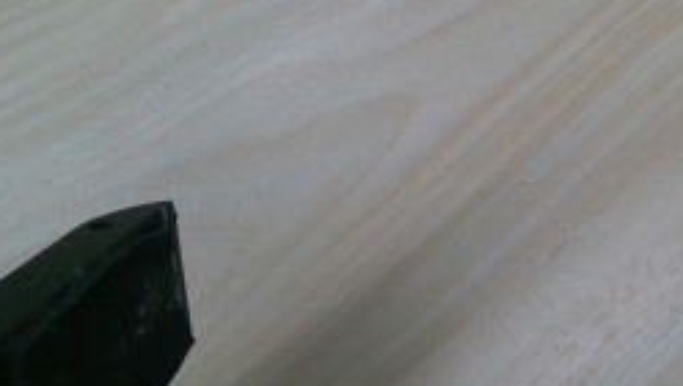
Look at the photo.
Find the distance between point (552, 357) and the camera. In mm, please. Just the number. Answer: 157
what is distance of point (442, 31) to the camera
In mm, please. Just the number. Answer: 177
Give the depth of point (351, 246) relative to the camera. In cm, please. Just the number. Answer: 16.0
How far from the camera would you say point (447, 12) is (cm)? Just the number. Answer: 17.9
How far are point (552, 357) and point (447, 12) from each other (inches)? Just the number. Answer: 4.1
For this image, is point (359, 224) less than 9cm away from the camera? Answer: no
